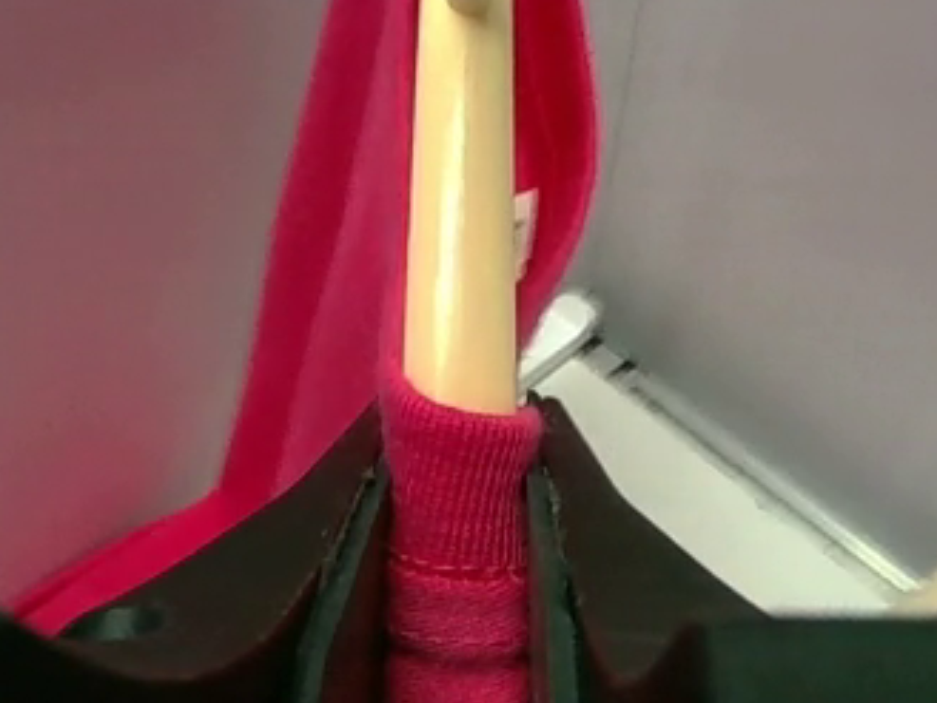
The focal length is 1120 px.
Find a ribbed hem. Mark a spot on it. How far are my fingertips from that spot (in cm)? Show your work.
Where the fingertips would meet: pixel (468, 423), depth: about 14.9 cm
Ribbed hem: pixel (462, 465), depth: about 11.2 cm
Forward = object depth - fingertip depth = 11.2 - 14.9 = -3.7 cm
Right of the fingertips: about 0.1 cm
Down from the fingertips: about 0.0 cm
Straight-line distance = sqrt(forward^2 + right^2 + down^2) = sqrt((-3.7)^2 + 0.1^2 + 0.0^2) = 3.7 cm
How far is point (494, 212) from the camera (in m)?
0.130
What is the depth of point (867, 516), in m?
0.660
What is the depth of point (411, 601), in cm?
10.8
